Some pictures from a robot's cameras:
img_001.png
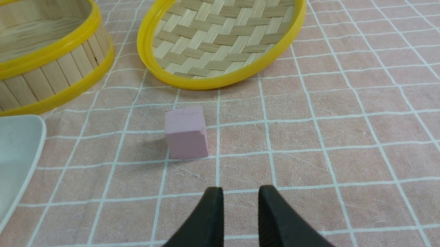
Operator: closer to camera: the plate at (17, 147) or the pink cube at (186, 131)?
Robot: The pink cube
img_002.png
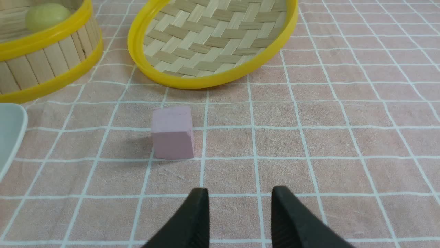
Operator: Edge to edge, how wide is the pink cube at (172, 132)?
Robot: 0.035 metres
